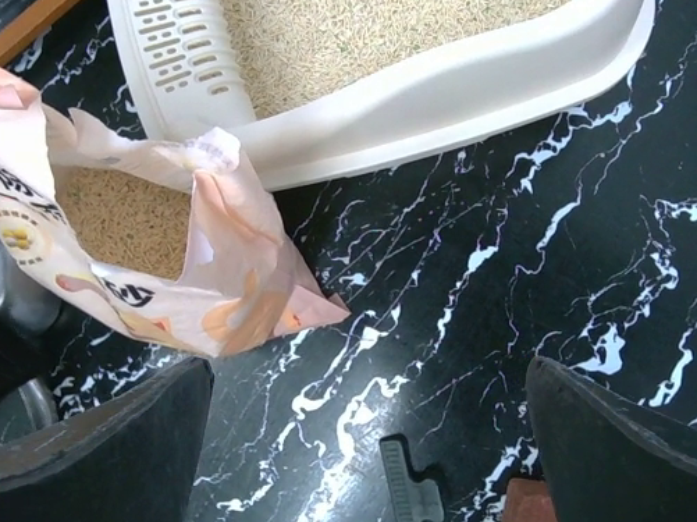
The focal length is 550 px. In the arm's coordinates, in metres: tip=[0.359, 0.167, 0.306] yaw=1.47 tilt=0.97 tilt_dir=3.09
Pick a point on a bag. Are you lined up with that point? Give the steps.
Bag: at (246, 288)
Going straight down, the gripper lands at: (404, 362)
Error right in the image ≈ -0.077 m
Error up in the image ≈ 0.040 m
Image right, in the arm's axes = (cos(yaw), sin(yaw)) = (cos(1.47), sin(1.47)) = (0.101, 0.995)
Image up, in the arm's axes = (-sin(yaw), cos(yaw)) = (-0.995, 0.101)
Move = error right × image right + error up × image up = -0.077 × (0.101, 0.995) + 0.040 × (-0.995, 0.101) = (-0.048, -0.073) m
New position = tip + move = (0.359, 0.167) + (-0.048, -0.073) = (0.311, 0.094) m
Length of the move = √((-0.048)² + (-0.073)²) = 0.087 m
Lined up (within 0.02 m)? 0.087 ≥ 0.02, so no
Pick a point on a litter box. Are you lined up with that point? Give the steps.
Litter box: at (472, 88)
Going straight down, the gripper lands at: (404, 362)
Error right in the image ≈ 0.048 m
Error up in the image ≈ 0.165 m
Image right, in the arm's axes = (cos(yaw), sin(yaw)) = (cos(1.47), sin(1.47)) = (0.101, 0.995)
Image up, in the arm's axes = (-sin(yaw), cos(yaw)) = (-0.995, 0.101)
Move = error right × image right + error up × image up = 0.048 × (0.101, 0.995) + 0.165 × (-0.995, 0.101) = (-0.159, 0.064) m
New position = tip + move = (0.359, 0.167) + (-0.159, 0.064) = (0.200, 0.231) m
Length of the move = √((-0.159)² + 0.064²) = 0.171 m
Lined up (within 0.02 m)? 0.171 ≥ 0.02, so no
